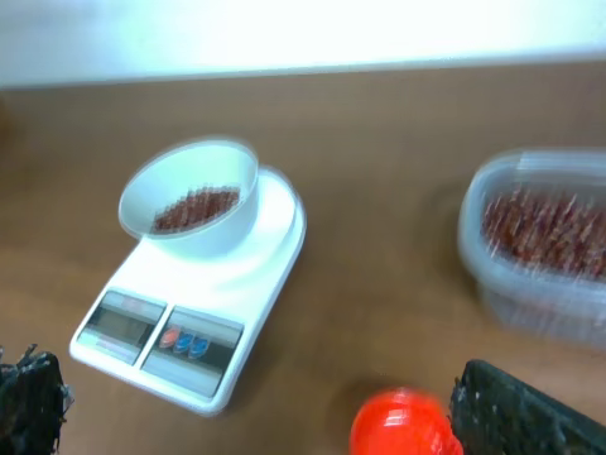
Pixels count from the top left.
Prompt: Along the direction of approach, how far does the orange scoop located at (400,427) lie ahead of the tips?
Response: 91 mm

Prompt: Give the horizontal offset in the image from the fingertips to the bowl located at (212,162).
Response: Left: 50 mm

Prompt: is the gripper right of the orange scoop located at (400,427)
Response: No

Prompt: State whether the scale located at (168,330) appears left or right of the gripper.
Response: Left

